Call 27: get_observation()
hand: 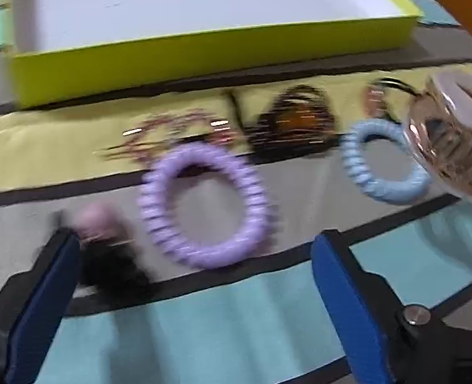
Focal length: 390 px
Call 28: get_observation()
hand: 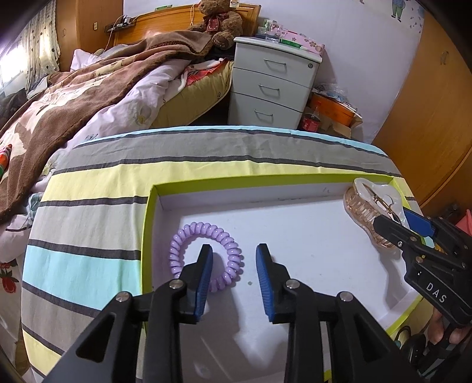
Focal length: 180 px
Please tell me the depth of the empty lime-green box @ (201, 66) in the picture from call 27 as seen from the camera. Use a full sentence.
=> The z-distance from the camera to the empty lime-green box @ (201, 66) in the picture from call 27 is 198 mm.
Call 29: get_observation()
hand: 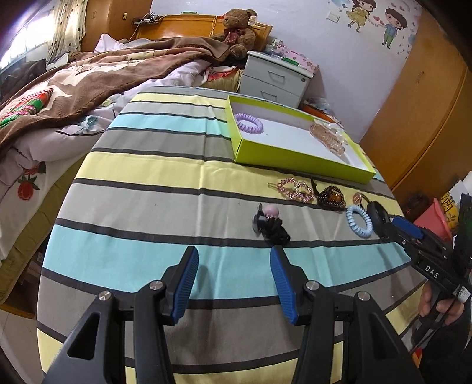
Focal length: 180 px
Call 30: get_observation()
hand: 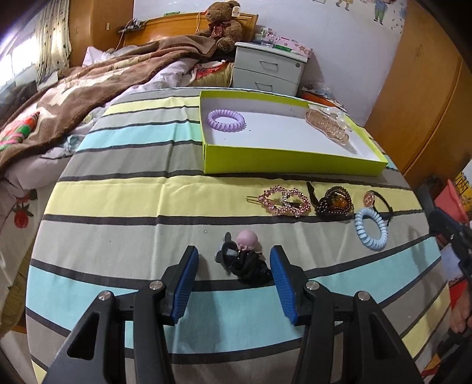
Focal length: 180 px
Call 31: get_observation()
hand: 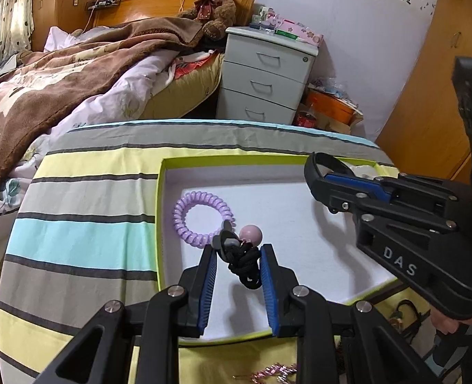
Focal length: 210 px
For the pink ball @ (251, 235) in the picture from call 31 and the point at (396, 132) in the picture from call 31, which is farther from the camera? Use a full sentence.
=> Between the pink ball @ (251, 235) in the picture from call 31 and the point at (396, 132) in the picture from call 31, the object deeper in the scene is the point at (396, 132) in the picture from call 31.
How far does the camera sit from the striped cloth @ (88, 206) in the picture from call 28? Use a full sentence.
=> In camera coordinates, the striped cloth @ (88, 206) in the picture from call 28 has a depth of 137 mm.
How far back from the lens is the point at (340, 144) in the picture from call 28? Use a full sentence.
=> The depth at the point at (340, 144) in the picture from call 28 is 238 mm.
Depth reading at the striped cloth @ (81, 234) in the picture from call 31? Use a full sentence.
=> The z-distance from the camera to the striped cloth @ (81, 234) in the picture from call 31 is 149 mm.
